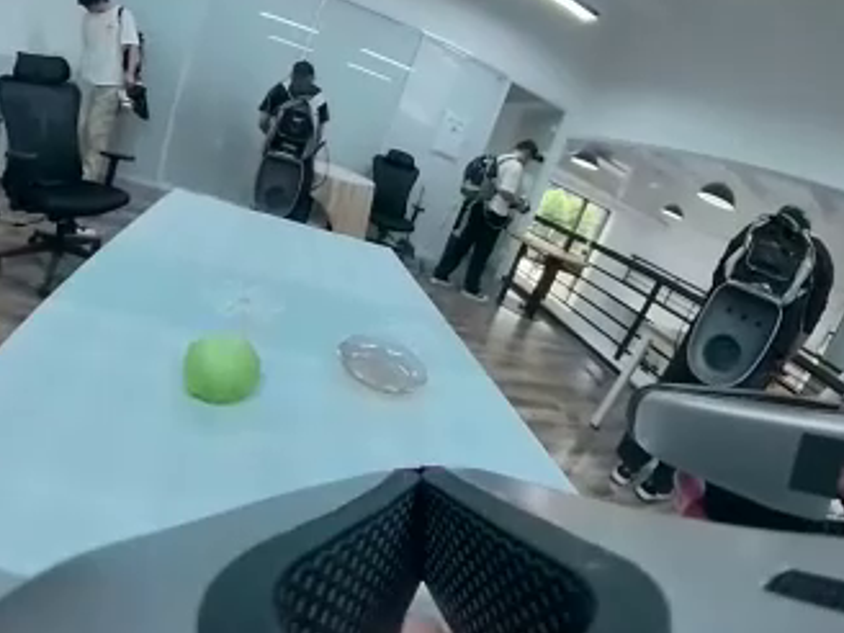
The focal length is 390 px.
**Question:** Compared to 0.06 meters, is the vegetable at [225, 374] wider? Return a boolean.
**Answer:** true

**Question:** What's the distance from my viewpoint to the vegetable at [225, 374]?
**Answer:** The vegetable at [225, 374] sits 44 centimeters from the camera.

